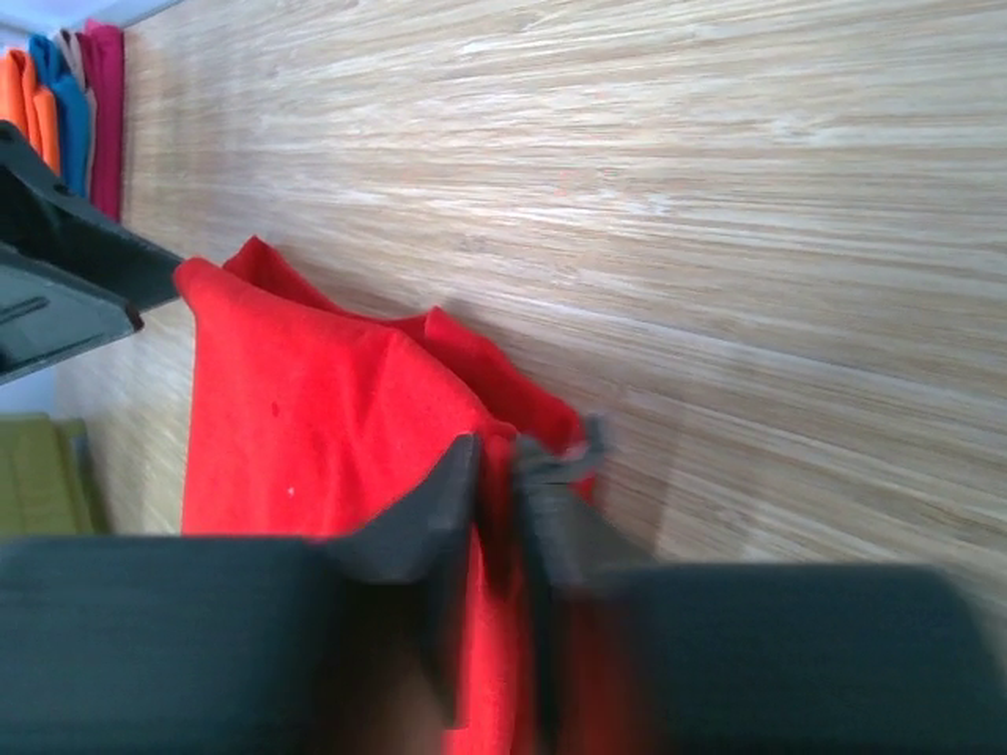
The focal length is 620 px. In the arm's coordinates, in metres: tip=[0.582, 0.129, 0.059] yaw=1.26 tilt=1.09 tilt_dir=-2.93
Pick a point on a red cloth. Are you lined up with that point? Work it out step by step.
Red cloth: pixel (326, 408)
Spot straight below the gripper: (576, 441)
Gap right in the picture ≈ -0.094 m
Gap up in the picture ≈ 0.006 m
Picture right, in the arm's axes = (cos(yaw), sin(yaw)) = (cos(1.26), sin(1.26)) = (0.306, 0.952)
Picture up, in the arm's axes = (-sin(yaw), cos(yaw)) = (-0.952, 0.306)
Move = gap right × picture right + gap up × picture up = -0.094 × (0.306, 0.952) + 0.006 × (-0.952, 0.306) = (-0.034, -0.088) m
Target = tip + move = (0.582, 0.129) + (-0.034, -0.088) = (0.548, 0.041) m
Length of the move = √((-0.034)² + (-0.088)²) = 0.094 m
Lined up (within 0.02 m)? 0.094 ≥ 0.02, so no
